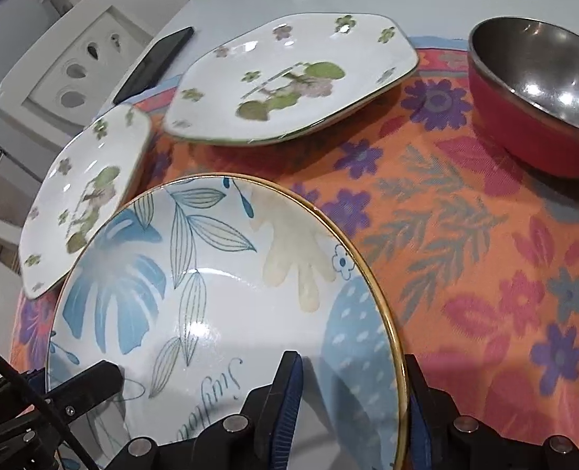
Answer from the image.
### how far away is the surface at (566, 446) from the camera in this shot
44 millimeters.

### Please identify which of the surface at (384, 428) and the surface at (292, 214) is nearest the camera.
The surface at (384, 428).

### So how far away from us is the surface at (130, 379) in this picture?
145 millimeters.

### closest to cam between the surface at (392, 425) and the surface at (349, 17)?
The surface at (392, 425).

